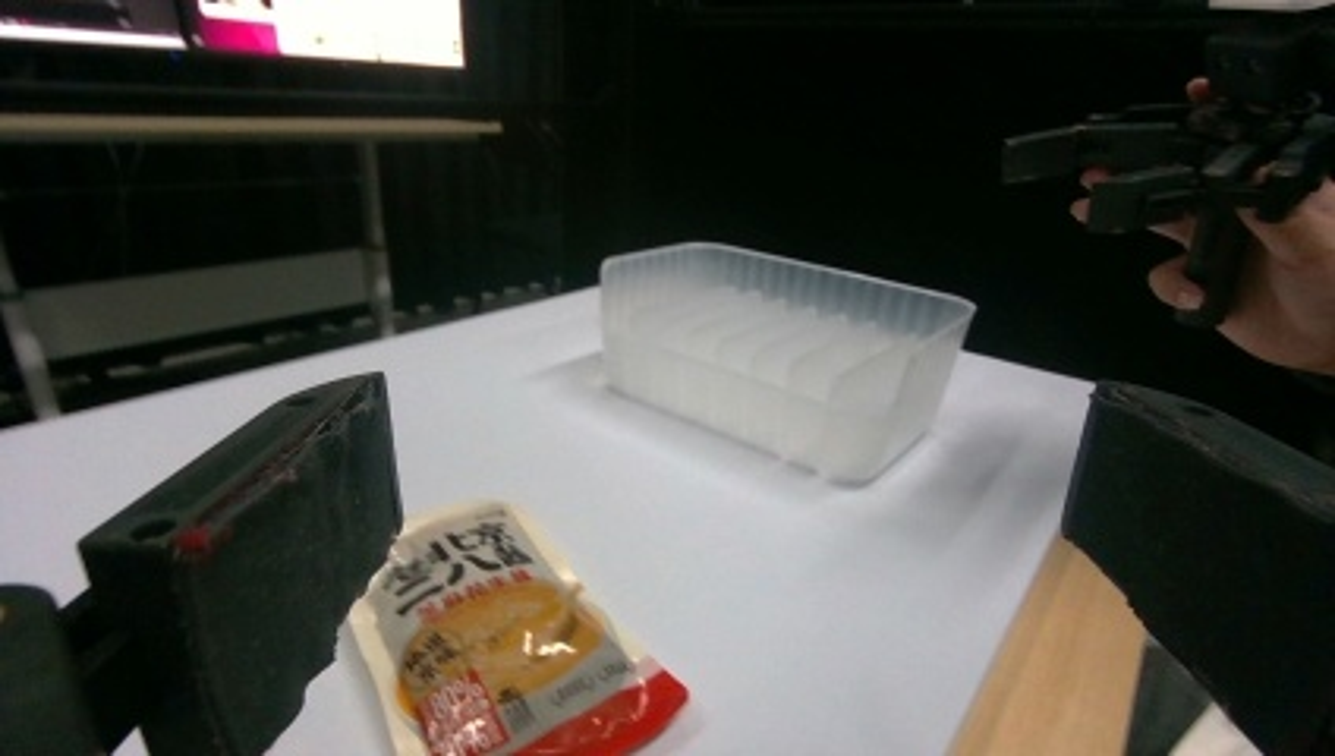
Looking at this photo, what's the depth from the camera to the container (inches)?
17
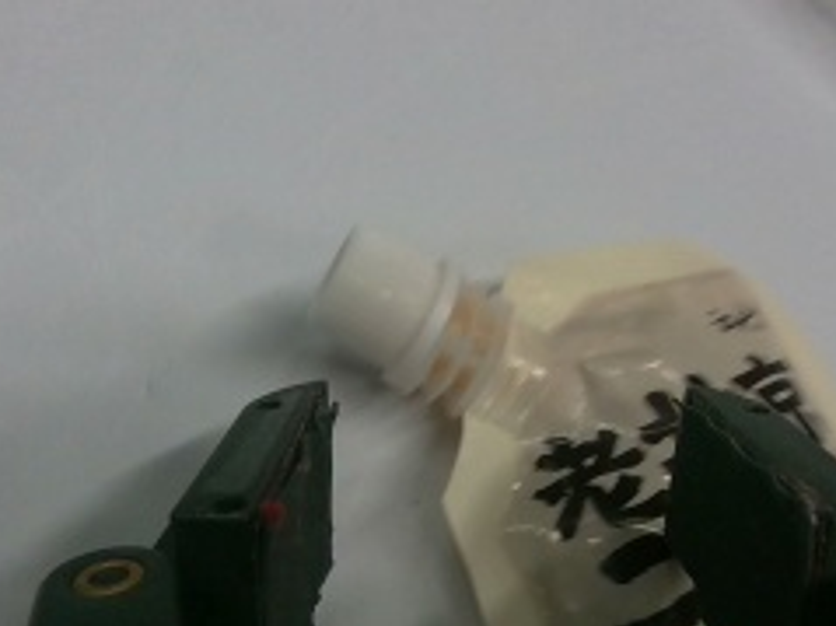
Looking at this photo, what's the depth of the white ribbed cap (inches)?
4
